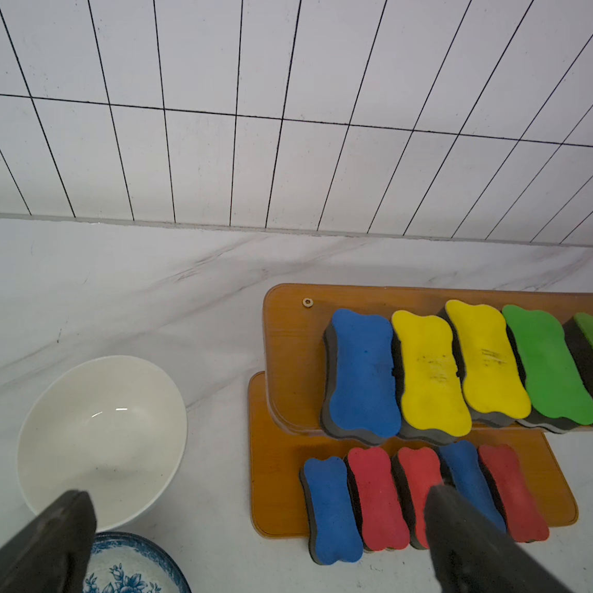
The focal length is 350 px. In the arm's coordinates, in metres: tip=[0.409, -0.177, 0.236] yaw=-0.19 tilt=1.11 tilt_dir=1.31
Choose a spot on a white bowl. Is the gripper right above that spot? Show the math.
White bowl: pixel (101, 441)
Going straight down, the gripper lands at: (211, 552)
Offset right in the image ≈ -0.098 m
Offset up in the image ≈ 0.073 m
Image right, in the arm's axes = (cos(yaw), sin(yaw)) = (cos(-0.19), sin(-0.19)) = (0.982, -0.189)
Image up, in the arm's axes = (-sin(yaw), cos(yaw)) = (0.189, 0.982)
Move = offset right × image right + offset up × image up = -0.098 × (0.982, -0.189) + 0.073 × (0.189, 0.982) = (-0.082, 0.090) m
Goal = tip + move = (0.409, -0.177) + (-0.082, 0.090) = (0.327, -0.087) m
Distance to move = √((-0.082)² + 0.090²) = 0.122 m
Lined up (within 0.02 m)? 0.122 ≥ 0.02, so no
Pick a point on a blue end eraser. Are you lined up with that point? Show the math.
Blue end eraser: pixel (336, 540)
Going straight down, the gripper lands at: (211, 552)
Offset right in the image ≈ 0.090 m
Offset up in the image ≈ 0.005 m
Image right, in the arm's axes = (cos(yaw), sin(yaw)) = (cos(-0.19), sin(-0.19)) = (0.982, -0.189)
Image up, in the arm's axes = (-sin(yaw), cos(yaw)) = (0.189, 0.982)
Move = offset right × image right + offset up × image up = 0.090 × (0.982, -0.189) + 0.005 × (0.189, 0.982) = (0.089, -0.012) m
Goal = tip + move = (0.409, -0.177) + (0.089, -0.012) = (0.498, -0.189) m
Distance to move = √(0.089² + (-0.012)²) = 0.090 m
Lined up (within 0.02 m)? 0.090 ≥ 0.02, so no
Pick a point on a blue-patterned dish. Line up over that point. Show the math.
Blue-patterned dish: pixel (135, 581)
Going straight down, the gripper lands at: (211, 552)
Offset right in the image ≈ -0.053 m
Offset up in the image ≈ -0.017 m
Image right, in the arm's axes = (cos(yaw), sin(yaw)) = (cos(-0.19), sin(-0.19)) = (0.982, -0.189)
Image up, in the arm's axes = (-sin(yaw), cos(yaw)) = (0.189, 0.982)
Move = offset right × image right + offset up × image up = -0.053 × (0.982, -0.189) + (-0.017) × (0.189, 0.982) = (-0.055, -0.007) m
Goal = tip + move = (0.409, -0.177) + (-0.055, -0.007) = (0.354, -0.184) m
Distance to move = √((-0.055)² + (-0.007)²) = 0.055 m
Lined up before the move (within 0.02 m)? 0.055 ≥ 0.02, so no
